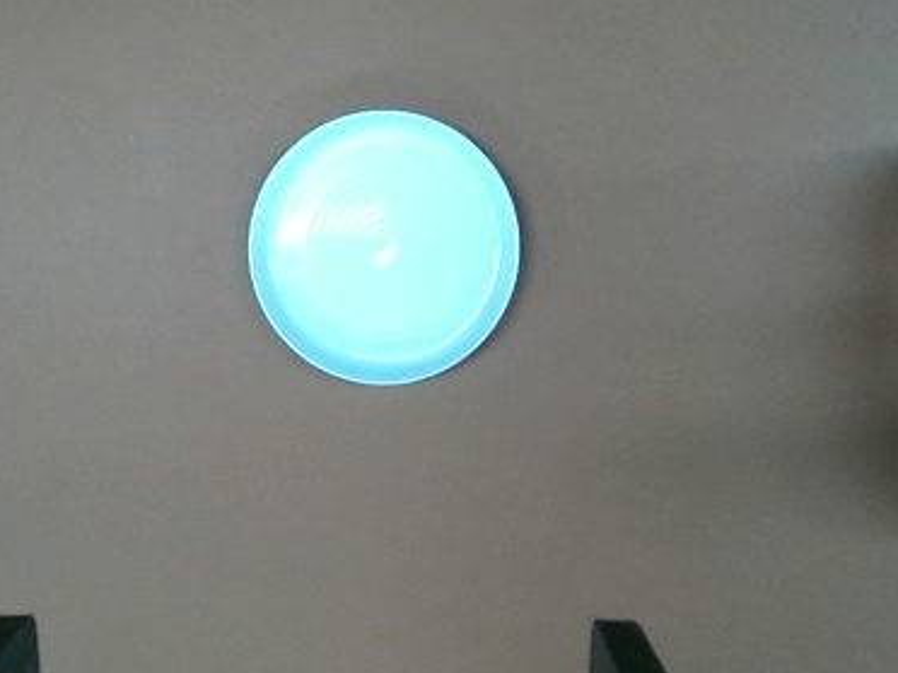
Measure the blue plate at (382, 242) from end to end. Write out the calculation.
Actual size ≈ 18.5 cm
Endpoints: (383, 112), (383, 384)
Size in pixels = 384 − 112 = 272 px
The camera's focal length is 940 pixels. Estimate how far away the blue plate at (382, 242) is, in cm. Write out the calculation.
Depth = focal length × actual size ÷ size in pixels = 940 × 18.5 ÷ 272 = 63.9 cm
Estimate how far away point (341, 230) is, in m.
0.645
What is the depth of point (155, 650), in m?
0.697
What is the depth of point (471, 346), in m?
0.635
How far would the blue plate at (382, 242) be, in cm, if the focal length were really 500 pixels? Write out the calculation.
Depth = focal length × actual size ÷ size in pixels = 500 × 18.5 ÷ 272 = 34.0 cm
